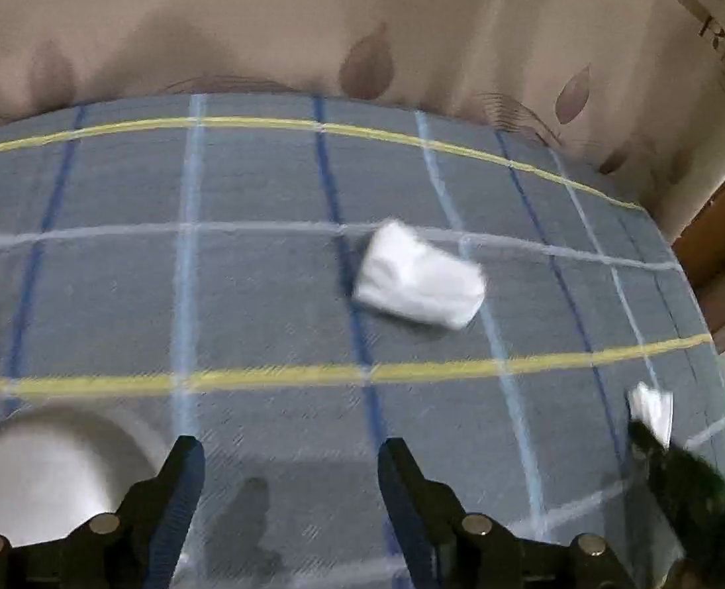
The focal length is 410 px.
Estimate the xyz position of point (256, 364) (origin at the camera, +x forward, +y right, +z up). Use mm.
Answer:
(210, -57, -37)

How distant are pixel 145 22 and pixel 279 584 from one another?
15.12 inches

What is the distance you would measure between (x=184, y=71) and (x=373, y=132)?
172 mm

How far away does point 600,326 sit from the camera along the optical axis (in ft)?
1.064

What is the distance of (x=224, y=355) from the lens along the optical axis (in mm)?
208

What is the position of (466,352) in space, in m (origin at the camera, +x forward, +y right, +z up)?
(0.259, 0.069, -0.036)

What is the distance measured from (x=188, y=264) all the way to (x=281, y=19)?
0.218 metres

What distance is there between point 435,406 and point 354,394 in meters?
0.050

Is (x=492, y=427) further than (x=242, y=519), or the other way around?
(x=492, y=427)

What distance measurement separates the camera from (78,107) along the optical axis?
10.36 inches

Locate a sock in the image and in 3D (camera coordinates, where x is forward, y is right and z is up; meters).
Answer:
[419,279], at (0.240, 0.034, 0.009)

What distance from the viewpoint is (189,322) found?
21.1 cm

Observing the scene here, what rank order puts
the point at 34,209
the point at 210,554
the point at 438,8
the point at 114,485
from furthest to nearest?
1. the point at 438,8
2. the point at 34,209
3. the point at 210,554
4. the point at 114,485

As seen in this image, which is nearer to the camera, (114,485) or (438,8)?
(114,485)

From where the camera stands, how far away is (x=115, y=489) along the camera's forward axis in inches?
4.87

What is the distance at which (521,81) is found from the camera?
1.236ft

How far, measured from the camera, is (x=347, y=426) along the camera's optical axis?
20.8 cm

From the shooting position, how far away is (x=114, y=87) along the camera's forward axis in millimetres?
267
